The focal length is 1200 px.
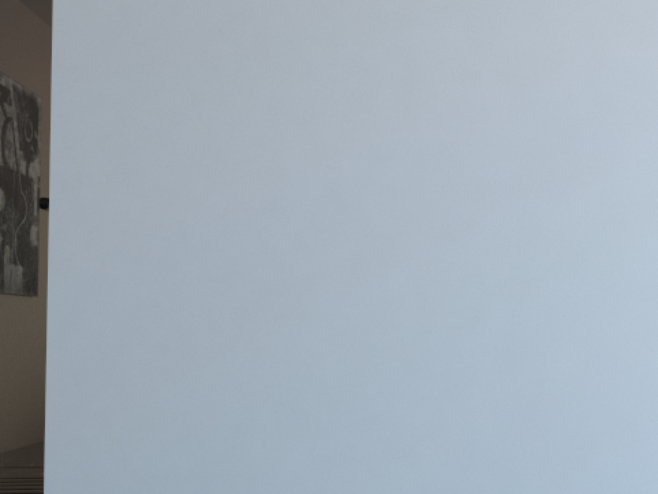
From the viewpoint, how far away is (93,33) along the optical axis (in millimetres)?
2352

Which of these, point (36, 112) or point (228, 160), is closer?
point (228, 160)

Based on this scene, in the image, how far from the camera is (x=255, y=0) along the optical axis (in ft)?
7.67

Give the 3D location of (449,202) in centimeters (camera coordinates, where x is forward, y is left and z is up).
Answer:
(229, -23, 8)

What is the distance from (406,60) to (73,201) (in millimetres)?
686

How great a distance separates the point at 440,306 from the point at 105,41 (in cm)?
81

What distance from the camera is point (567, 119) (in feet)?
7.49

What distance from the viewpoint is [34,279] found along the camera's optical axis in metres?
7.10

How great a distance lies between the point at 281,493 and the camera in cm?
227

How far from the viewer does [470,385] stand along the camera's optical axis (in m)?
2.26

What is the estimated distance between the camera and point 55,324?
91.1 inches

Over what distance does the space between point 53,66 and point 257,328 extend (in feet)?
2.07

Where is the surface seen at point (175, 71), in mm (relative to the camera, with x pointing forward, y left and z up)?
(2336, 289, 333)

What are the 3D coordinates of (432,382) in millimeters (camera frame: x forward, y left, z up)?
(2262, -196, -258)

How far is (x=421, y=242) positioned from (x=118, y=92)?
0.64m

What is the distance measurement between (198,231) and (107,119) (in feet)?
0.90

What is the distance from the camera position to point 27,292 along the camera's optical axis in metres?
6.98

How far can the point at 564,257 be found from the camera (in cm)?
226

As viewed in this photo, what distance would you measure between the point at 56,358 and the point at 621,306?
1074 mm

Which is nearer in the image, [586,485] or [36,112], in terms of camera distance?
[586,485]

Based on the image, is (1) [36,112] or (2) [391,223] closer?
(2) [391,223]
